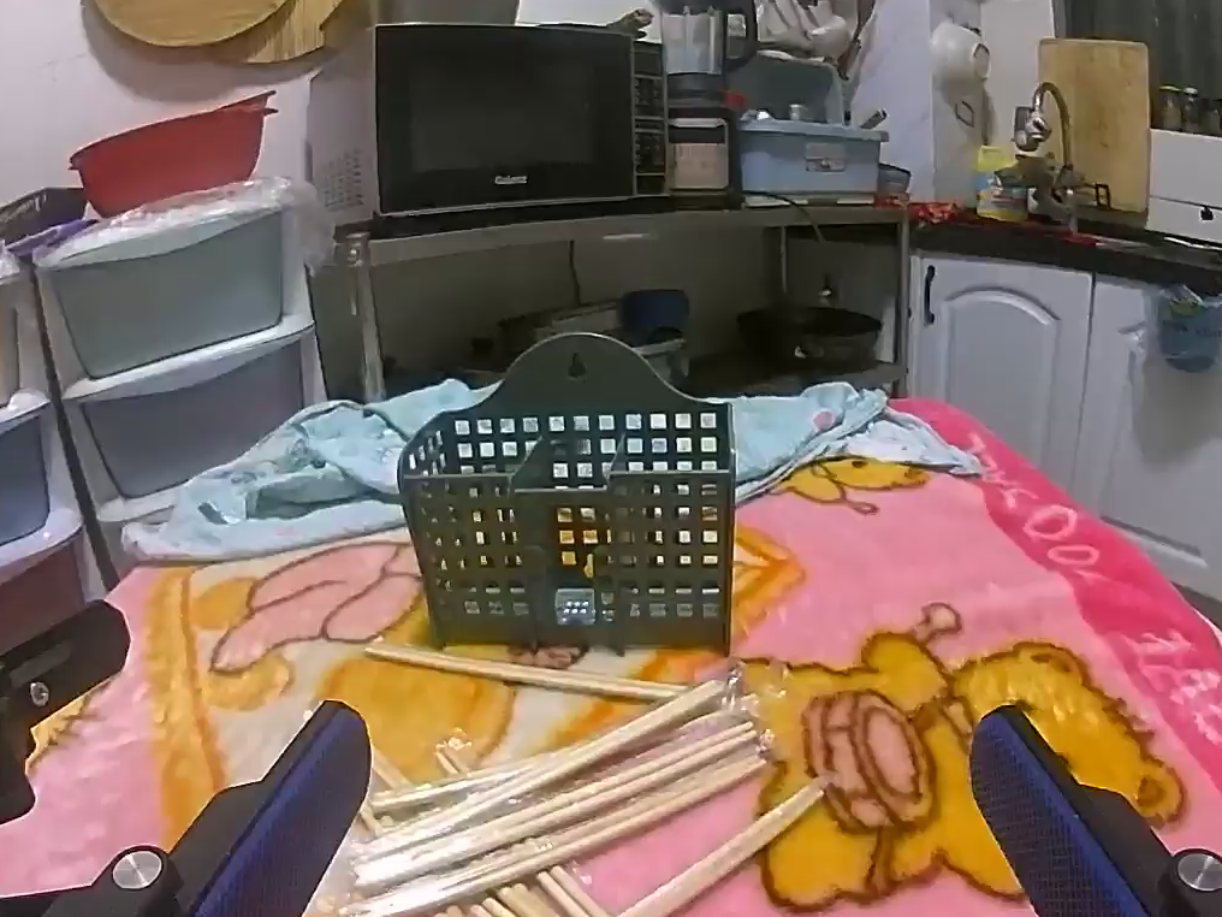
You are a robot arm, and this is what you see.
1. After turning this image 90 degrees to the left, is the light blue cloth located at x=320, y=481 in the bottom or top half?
bottom
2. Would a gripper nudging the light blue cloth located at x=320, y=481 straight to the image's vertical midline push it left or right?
right
